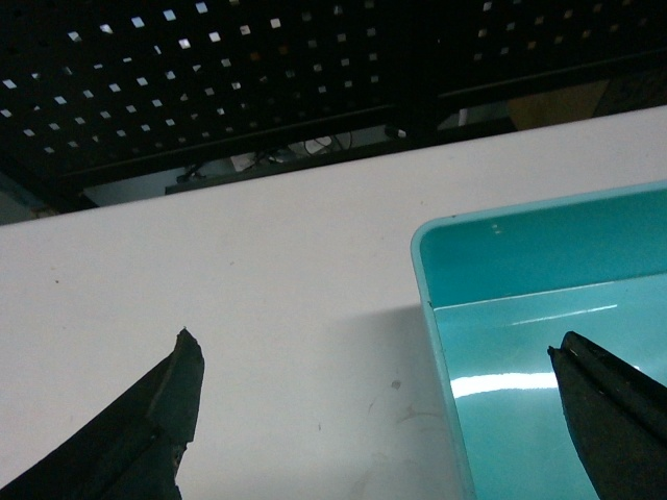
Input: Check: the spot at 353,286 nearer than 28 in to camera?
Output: Yes
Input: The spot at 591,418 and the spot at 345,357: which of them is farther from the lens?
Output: The spot at 345,357
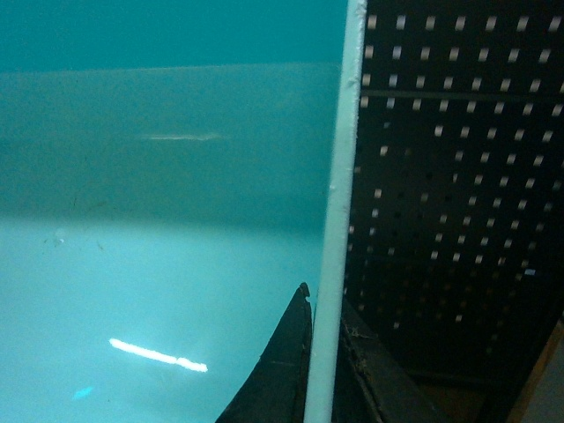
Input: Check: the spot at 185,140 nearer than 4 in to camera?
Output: No
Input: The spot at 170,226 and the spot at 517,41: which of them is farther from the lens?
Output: The spot at 517,41
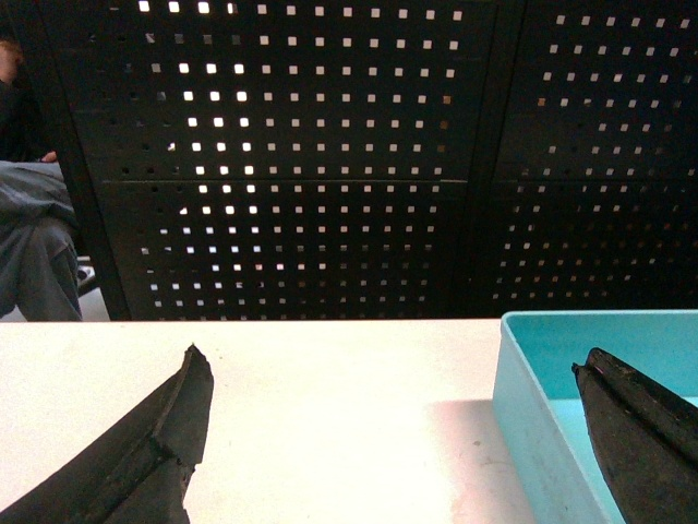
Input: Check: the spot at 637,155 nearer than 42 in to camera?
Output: Yes
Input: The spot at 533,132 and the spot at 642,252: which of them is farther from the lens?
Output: The spot at 642,252
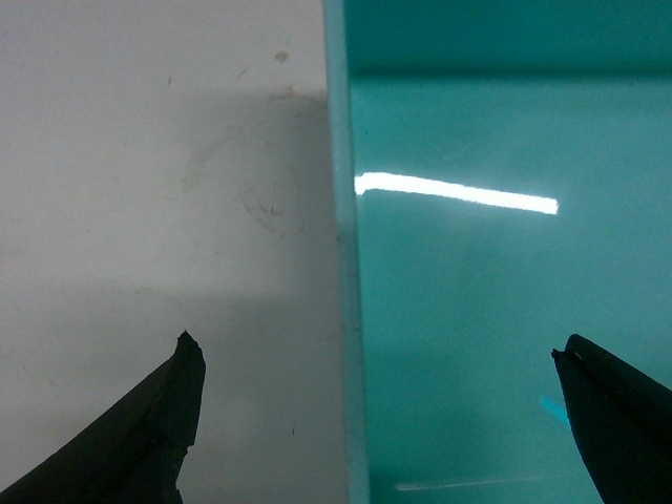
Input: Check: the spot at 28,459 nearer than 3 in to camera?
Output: No
